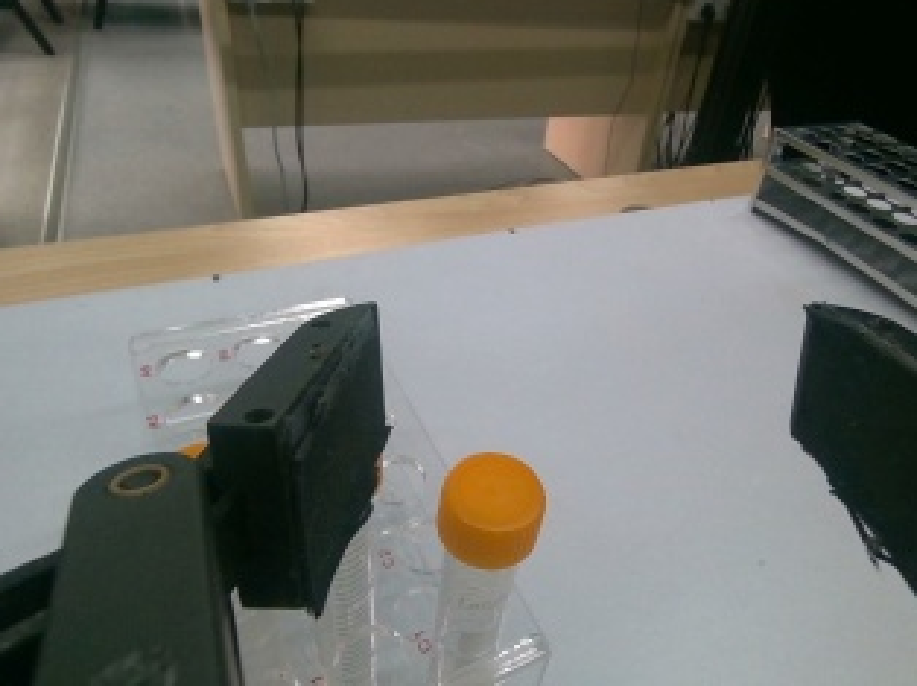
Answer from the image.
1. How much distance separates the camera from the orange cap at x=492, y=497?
Approx. 12.4cm.
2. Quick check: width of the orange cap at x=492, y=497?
Approx. 1.9cm.
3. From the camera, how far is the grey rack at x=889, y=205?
Approx. 45.5cm.
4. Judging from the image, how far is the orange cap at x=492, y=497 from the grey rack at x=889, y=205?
Approx. 44.5cm.
